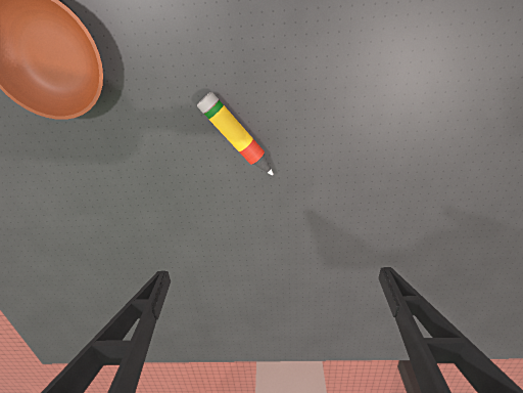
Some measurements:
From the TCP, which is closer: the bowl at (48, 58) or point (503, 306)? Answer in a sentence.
Of the two candidates, the bowl at (48, 58) and point (503, 306), the one nearest the TCP is the bowl at (48, 58).
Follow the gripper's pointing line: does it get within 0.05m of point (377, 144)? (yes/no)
No.
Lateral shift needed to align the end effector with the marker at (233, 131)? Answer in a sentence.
The lateral shift required before the jaws line up with the marker at (233, 131) is 0.03m to the left.
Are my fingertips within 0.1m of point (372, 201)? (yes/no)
No.
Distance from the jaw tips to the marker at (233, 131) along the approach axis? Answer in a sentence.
To be level with the marker at (233, 131), the gripper must still advance 0.16m.
